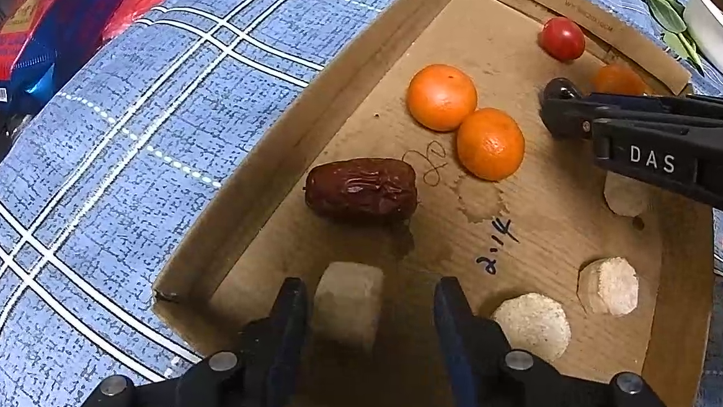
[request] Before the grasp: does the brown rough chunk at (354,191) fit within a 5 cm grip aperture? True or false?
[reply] true
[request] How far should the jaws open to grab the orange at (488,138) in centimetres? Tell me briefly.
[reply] roughly 3.2 cm
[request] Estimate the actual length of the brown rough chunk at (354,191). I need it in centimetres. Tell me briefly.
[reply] Roughly 4.3 cm at its longest.
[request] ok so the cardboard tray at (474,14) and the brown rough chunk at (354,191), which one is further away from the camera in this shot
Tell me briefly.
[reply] Farther: the cardboard tray
